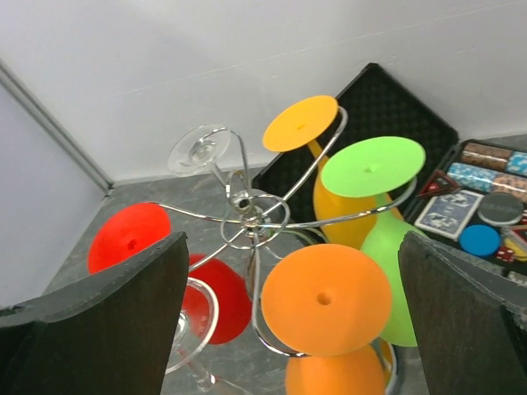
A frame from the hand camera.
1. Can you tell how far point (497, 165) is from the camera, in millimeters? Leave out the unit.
559
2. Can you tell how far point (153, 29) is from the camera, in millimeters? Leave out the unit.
745
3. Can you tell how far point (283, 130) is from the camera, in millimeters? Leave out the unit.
349
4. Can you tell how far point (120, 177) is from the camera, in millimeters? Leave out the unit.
1117
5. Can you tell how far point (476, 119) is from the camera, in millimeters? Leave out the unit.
697
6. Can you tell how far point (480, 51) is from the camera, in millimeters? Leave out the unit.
606
